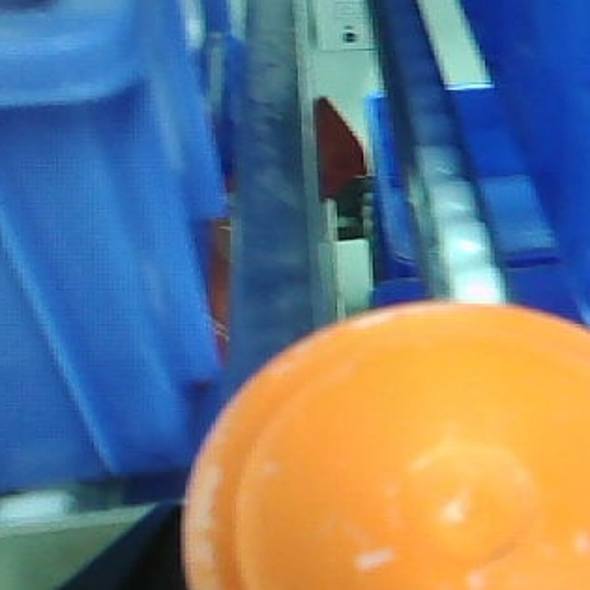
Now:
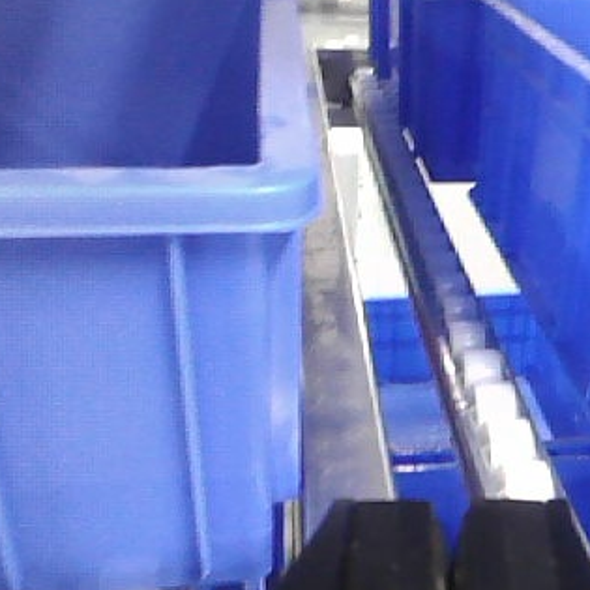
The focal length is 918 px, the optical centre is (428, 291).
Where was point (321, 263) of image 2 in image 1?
[271, 82]
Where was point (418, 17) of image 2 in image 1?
out of view
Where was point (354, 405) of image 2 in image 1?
[290, 261]
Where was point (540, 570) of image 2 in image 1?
on the gripper
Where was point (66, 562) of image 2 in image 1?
out of view
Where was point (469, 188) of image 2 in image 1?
out of view
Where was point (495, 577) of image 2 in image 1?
on the gripper
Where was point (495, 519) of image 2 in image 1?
on the gripper
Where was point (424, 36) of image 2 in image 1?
out of view
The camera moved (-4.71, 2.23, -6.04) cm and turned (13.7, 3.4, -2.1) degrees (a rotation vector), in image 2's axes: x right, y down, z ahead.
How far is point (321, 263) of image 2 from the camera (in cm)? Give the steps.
Same point in image 1: (271, 82)
Lens distortion: small
Corrected for the turn = (271, 82) rotated by (-13.7, -3.4, 2.1) degrees = (223, 297)
Disparity in x = 223 − 321 = -98 px
Pixels from centre = 223 − 428 = -205 px
Depth = (focal length × move right − pixels from centre × move ahead) / disparity = (918 × (-4.71) − (-205) × (-6.04)) / (-98) = (-4323.78 − 1238.2) / (-98) = -5561.98 / (-98) = 56.8 cm
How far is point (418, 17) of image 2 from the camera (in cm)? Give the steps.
Same point in image 1: out of view, so can't triangulate
Depth by eye ≈ 72.2 cm
